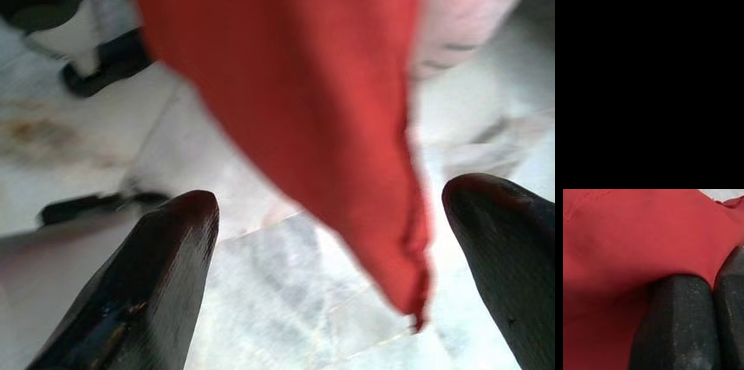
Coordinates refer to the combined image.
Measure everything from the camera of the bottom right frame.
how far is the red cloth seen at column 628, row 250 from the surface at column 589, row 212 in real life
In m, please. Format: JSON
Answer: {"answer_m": 0.018}
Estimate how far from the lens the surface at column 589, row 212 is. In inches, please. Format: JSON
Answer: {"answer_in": 3.3}
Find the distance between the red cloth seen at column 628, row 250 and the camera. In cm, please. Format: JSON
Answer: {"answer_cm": 7.6}
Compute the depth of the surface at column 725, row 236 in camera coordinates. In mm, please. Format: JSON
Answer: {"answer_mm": 82}
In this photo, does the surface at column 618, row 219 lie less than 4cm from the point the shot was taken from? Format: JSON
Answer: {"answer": false}
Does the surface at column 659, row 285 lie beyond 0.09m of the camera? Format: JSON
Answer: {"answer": false}
